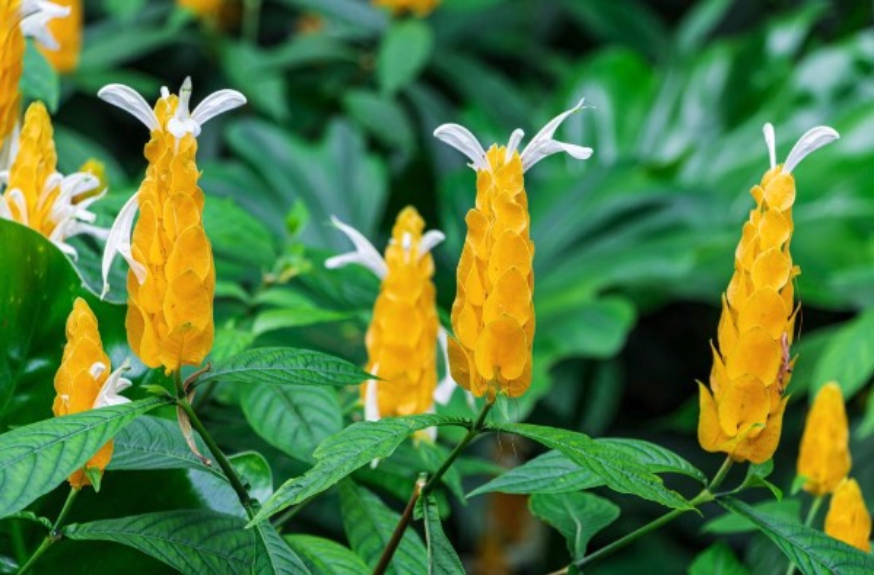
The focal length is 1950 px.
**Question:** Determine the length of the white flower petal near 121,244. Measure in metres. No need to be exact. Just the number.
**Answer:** 0.04

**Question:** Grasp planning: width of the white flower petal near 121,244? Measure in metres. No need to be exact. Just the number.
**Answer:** 0.01

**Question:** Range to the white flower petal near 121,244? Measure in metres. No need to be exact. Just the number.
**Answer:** 0.71

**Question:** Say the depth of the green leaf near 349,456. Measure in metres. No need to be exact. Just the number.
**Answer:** 0.66

